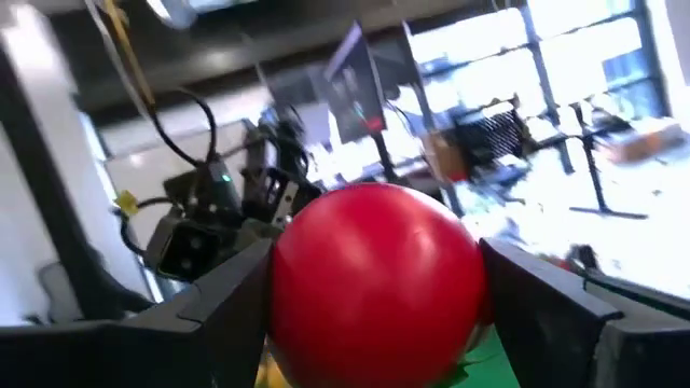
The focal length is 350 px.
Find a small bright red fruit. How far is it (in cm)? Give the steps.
Pixel: (380, 285)
Edge pixels: (273, 286), (484, 286)
Size in the image = 484 − 273 = 211 px
Real size ≈ 5.7 cm
Depth = focal length × real size ÷ size in the image = 350 × 5.7 ÷ 211 = 9.5 cm
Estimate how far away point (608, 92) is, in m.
4.26
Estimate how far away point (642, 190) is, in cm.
319.2
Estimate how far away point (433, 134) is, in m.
2.44
